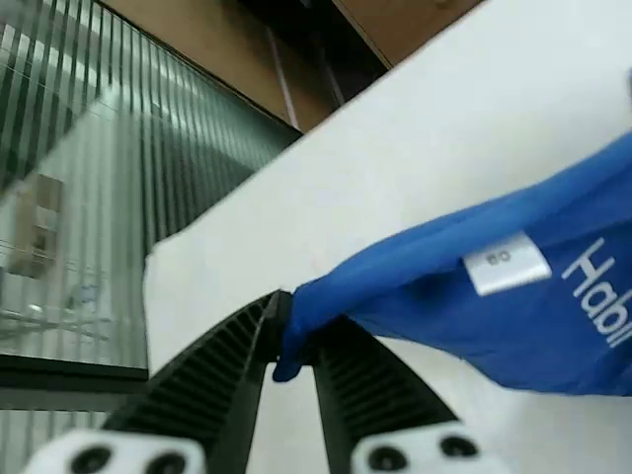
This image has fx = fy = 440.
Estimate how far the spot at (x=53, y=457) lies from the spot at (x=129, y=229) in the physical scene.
roughly 0.779 m
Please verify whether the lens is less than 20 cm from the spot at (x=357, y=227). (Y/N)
N
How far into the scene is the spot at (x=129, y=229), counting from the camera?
roughly 0.791 m
